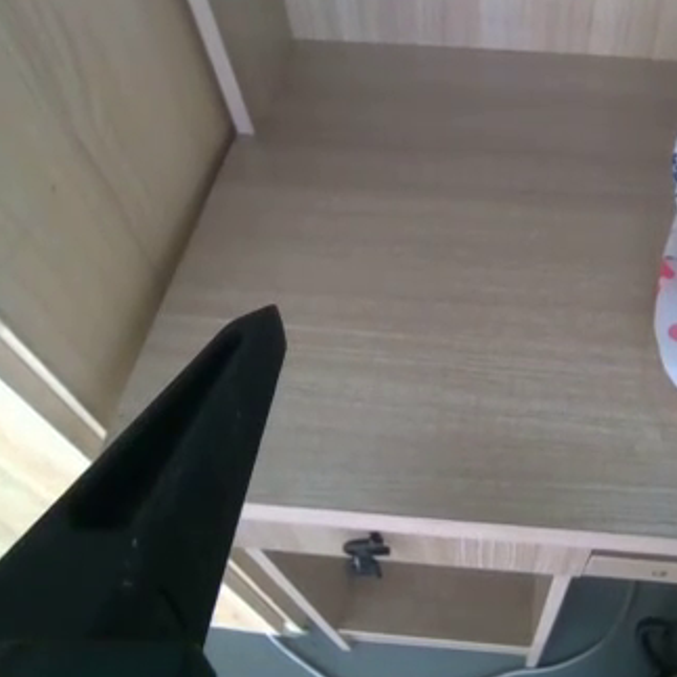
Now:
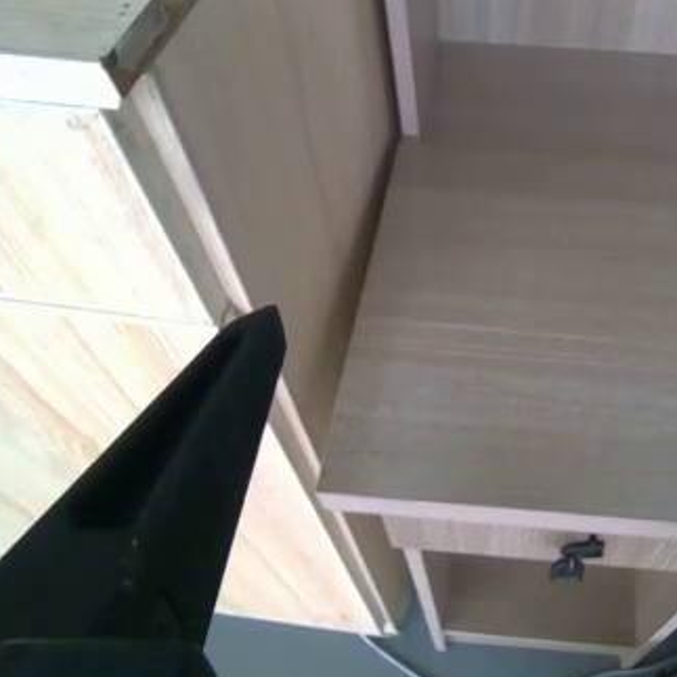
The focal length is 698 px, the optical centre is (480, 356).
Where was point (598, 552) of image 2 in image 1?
[382, 549]
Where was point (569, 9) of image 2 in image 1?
[415, 7]
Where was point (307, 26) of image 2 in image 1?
[56, 24]
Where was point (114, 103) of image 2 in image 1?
out of view
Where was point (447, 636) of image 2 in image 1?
[346, 635]
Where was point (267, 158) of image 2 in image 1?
out of view
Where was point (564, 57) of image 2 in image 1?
[417, 55]
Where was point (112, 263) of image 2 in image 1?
out of view
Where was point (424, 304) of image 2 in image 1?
[227, 302]
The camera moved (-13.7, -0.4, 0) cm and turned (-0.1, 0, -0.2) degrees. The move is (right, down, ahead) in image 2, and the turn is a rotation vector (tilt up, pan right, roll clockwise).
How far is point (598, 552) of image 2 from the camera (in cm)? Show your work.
In image 1: (382, 549)
Lens distortion: small
With the camera's turn undone = (382, 549) rotated by (0.1, 0, 0.2) degrees = (381, 547)
Shift in x = 381 - 598 = -217 px
Pixels from centre = 381 - 480 = -99 px
Depth = (focal length * move right - pixels from centre * move ahead) / shift = (698 * (-13.7) - (-99) * 0) / (-217) = (-9562.6 - 0) / (-217) = -9562.6 / (-217) = 44.1 cm
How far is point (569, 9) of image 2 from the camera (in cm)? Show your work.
In image 1: (415, 7)
Lens distortion: small
With the camera's turn undone = (415, 7) rotated by (0.1, 0, 0.2) degrees = (416, 5)
Shift in x = 416 - 569 = -153 px
Pixels from centre = 416 - 480 = -64 px
Depth = (focal length * move right - pixels from centre * move ahead) / shift = (698 * (-13.7) - (-64) * 0) / (-153) = (-9562.6 - 0) / (-153) = -9562.6 / (-153) = 62.5 cm
